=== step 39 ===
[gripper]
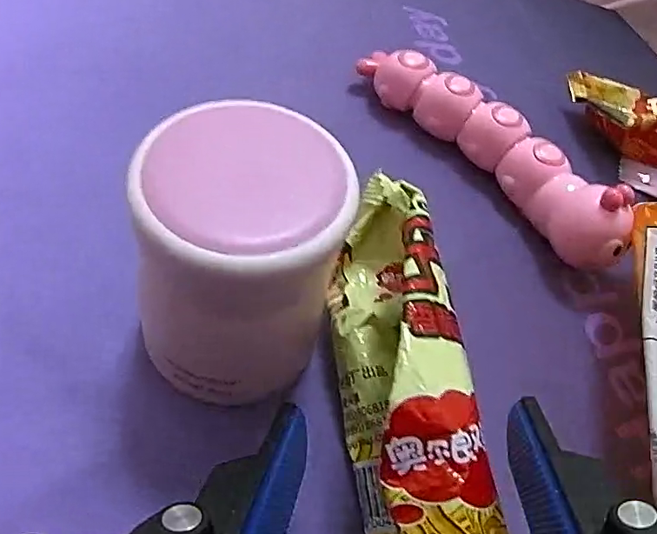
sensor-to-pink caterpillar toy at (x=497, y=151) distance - 0.215 m
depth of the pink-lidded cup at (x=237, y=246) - 0.101 m
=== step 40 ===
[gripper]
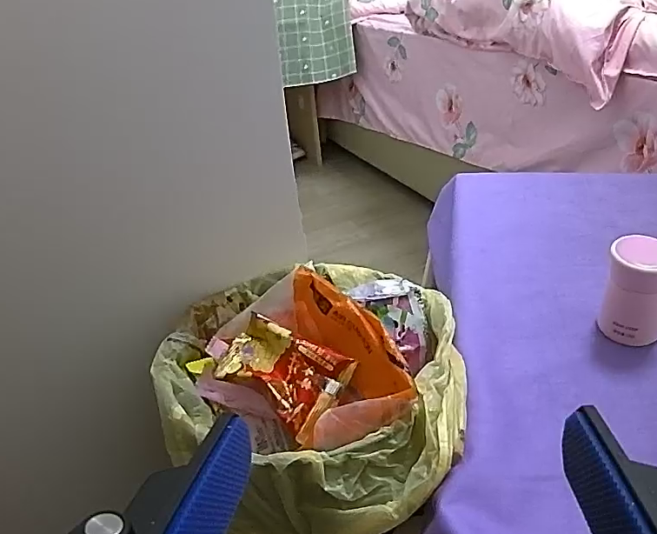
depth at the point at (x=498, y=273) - 0.443 m
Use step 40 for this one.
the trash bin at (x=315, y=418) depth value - 0.335 m
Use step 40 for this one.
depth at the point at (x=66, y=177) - 0.360 m
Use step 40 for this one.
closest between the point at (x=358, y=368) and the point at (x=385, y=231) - The point at (x=358, y=368)
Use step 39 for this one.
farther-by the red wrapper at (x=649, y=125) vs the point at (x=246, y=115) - 0.124 m
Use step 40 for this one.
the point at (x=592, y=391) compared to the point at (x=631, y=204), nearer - The point at (x=592, y=391)
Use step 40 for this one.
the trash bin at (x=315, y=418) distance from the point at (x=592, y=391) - 0.183 m
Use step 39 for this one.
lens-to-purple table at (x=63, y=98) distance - 0.205 m
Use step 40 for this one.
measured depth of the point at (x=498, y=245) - 0.483 m
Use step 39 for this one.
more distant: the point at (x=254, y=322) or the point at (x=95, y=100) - The point at (x=95, y=100)
